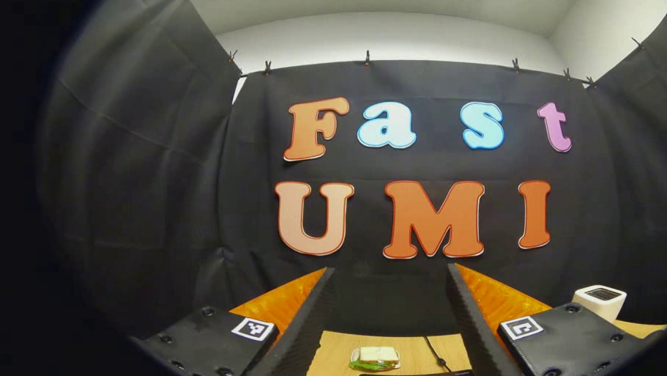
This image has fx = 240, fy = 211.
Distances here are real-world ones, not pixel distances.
Tell me how far it is between the spot at 269,164 and the spot at 542,201. No need to be exact.
Answer: 106 cm
I want to know how far the spot at 558,83 is from the camera. No need to be exact.
Answer: 65 cm
Which one is deeper in the image, the spot at 565,156 or the spot at 509,297?
Answer: the spot at 565,156
Is the spot at 502,264 in front of the spot at 325,31, as seen from the camera? Write 1 for yes and 0 for no.
Answer: 1
How much depth separates the spot at 542,201 from the spot at 269,164? No need to be exact.
Answer: 35 cm
Distance of the spot at 509,297 relative to the spot at 325,31? No need to be exact.
Answer: 245 cm
